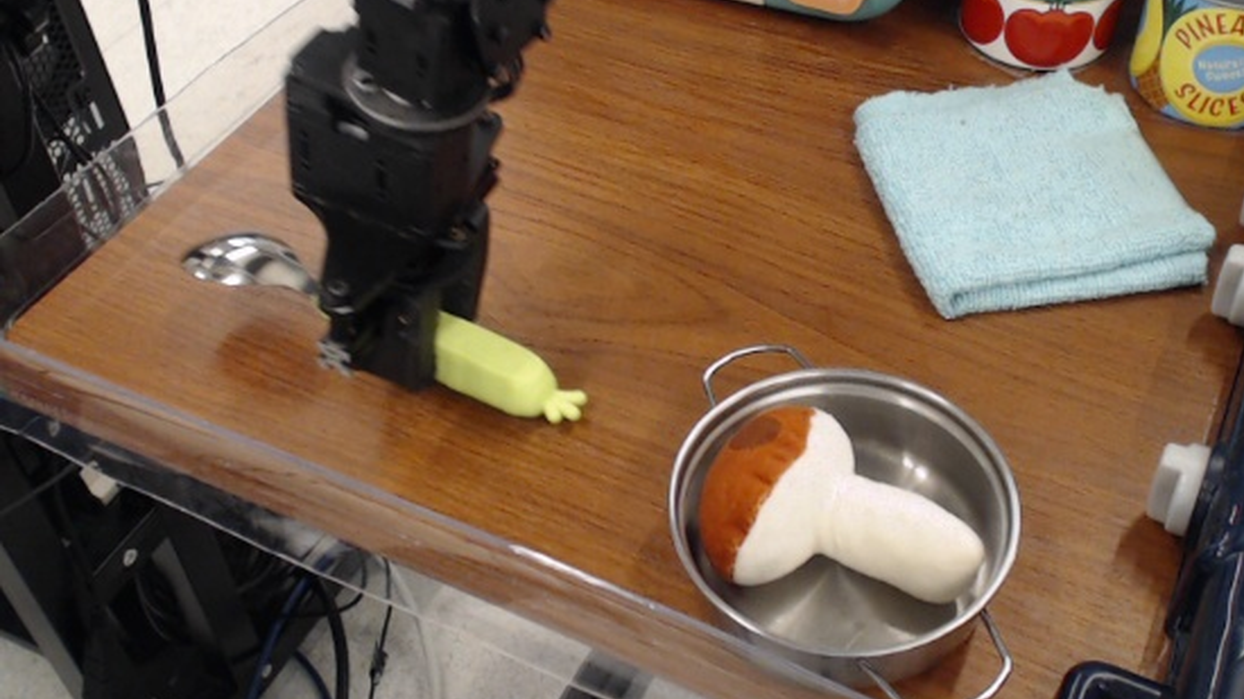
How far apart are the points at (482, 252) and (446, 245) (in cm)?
1.2
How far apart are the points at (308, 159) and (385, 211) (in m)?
0.026
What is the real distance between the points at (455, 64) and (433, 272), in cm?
10.8
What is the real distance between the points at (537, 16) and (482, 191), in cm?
8.1
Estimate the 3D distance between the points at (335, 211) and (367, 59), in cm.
5.4
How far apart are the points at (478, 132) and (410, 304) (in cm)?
6.8
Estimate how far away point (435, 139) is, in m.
0.377
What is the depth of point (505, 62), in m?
0.378
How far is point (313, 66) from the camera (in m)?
0.384
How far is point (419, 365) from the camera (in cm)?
43.6
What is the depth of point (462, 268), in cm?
45.3
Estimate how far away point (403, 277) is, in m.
0.413
